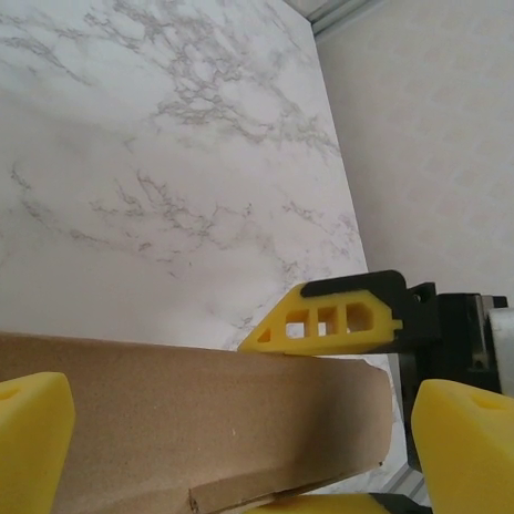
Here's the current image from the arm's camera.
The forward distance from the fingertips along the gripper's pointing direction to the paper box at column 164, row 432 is 1.6cm.
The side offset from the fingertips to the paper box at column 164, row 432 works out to 2.3cm to the left.
